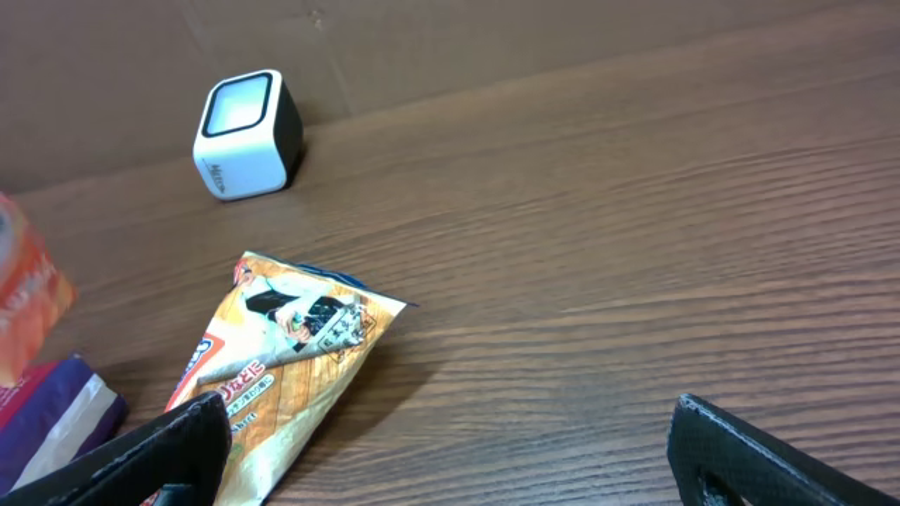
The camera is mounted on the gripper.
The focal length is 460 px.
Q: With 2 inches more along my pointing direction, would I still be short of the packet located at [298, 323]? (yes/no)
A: Yes
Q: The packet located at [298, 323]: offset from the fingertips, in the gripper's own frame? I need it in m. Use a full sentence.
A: The fingertips will meet the packet located at [298, 323] after a gripper-frame move of 0.07 meters left, 0.05 meters down and 0.11 meters forward.
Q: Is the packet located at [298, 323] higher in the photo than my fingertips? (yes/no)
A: Yes.
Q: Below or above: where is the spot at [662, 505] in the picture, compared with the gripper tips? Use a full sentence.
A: The spot at [662, 505] appears below the gripper tips in the picture.
